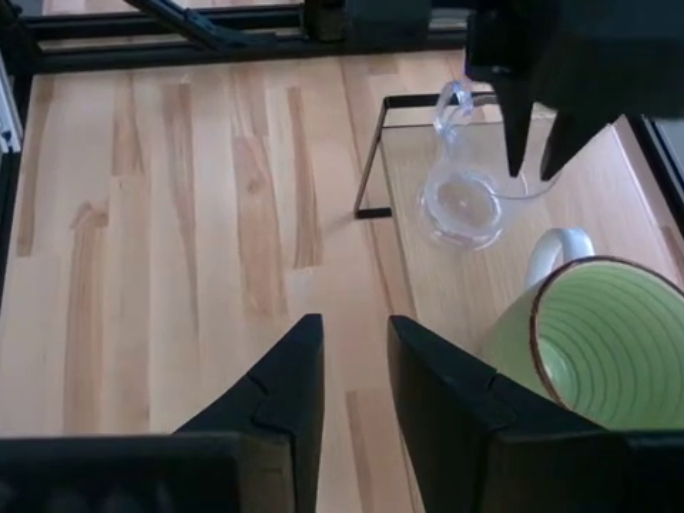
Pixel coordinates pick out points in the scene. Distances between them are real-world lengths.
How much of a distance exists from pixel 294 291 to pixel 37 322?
253 mm

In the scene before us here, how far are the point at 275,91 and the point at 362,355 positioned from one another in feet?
1.116

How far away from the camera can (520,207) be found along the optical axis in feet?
1.179

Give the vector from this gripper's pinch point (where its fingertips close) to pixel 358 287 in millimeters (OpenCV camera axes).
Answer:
(10, 13, 376)

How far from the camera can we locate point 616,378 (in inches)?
10.02

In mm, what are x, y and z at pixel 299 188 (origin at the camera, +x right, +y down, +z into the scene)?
(-48, -76, 524)

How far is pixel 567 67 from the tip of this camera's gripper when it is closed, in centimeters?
11.5

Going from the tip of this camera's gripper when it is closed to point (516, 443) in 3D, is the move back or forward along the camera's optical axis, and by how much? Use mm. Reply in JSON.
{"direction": "back", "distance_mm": 53}

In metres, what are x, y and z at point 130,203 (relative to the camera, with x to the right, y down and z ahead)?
(-0.232, -0.059, 0.498)

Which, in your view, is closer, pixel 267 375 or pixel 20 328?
pixel 267 375

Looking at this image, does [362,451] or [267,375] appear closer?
[267,375]

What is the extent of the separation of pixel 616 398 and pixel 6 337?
50.3 cm

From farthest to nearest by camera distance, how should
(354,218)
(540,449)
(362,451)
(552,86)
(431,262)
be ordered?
(354,218)
(362,451)
(431,262)
(552,86)
(540,449)

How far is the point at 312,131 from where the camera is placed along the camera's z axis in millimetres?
556

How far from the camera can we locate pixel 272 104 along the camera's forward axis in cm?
56.6

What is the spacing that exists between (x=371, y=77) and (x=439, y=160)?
0.897 feet

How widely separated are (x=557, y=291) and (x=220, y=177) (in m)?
0.391

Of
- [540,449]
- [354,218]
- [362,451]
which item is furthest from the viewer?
[354,218]

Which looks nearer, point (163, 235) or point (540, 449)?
point (540, 449)

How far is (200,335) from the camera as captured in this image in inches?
17.72

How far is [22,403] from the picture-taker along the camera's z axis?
0.409 meters

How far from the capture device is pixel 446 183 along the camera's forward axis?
36.2 centimetres

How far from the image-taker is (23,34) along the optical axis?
516mm

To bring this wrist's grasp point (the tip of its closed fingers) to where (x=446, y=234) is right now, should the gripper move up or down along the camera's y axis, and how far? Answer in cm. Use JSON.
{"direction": "up", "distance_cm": 3.5}

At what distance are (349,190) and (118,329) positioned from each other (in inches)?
11.18

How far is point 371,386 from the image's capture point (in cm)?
44.7

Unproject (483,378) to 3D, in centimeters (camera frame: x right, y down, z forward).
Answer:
(2.3, 2.0, 7.5)
